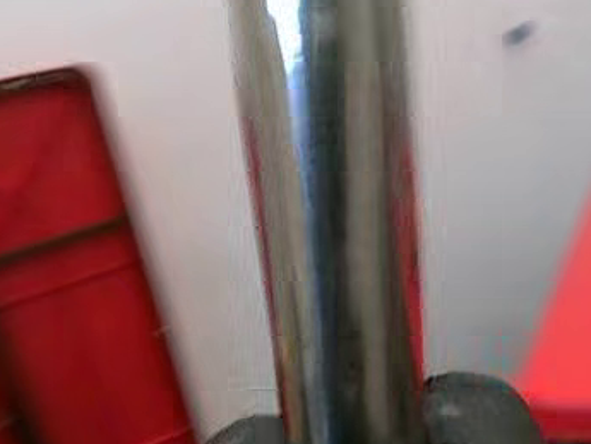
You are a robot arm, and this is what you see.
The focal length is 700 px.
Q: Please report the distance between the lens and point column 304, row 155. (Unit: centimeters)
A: Somewhere near 7.4 cm.
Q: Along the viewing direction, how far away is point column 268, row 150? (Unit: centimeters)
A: About 7.7 cm from the camera.
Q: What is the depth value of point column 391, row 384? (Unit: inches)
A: That's 2.9 in.
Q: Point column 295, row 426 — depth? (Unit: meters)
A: Around 0.078 m.
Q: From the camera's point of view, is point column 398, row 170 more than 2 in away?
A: Yes.
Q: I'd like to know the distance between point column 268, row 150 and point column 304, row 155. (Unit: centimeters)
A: Roughly 0.5 cm.
